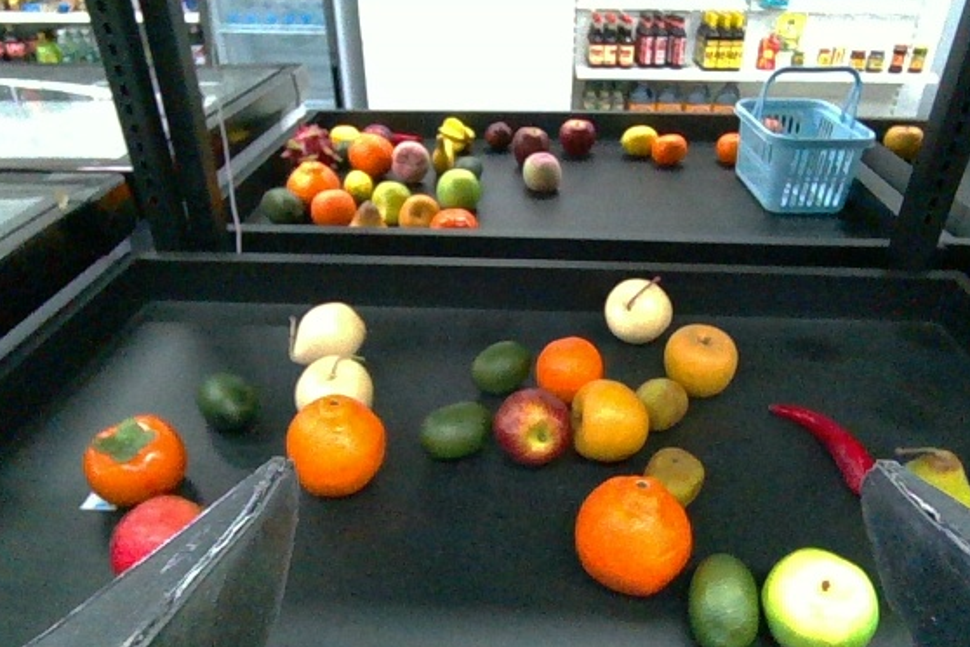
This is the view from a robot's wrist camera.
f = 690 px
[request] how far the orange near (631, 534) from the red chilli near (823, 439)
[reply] around 306 millimeters
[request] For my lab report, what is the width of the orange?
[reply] around 98 millimeters
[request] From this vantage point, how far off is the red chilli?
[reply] around 746 millimeters
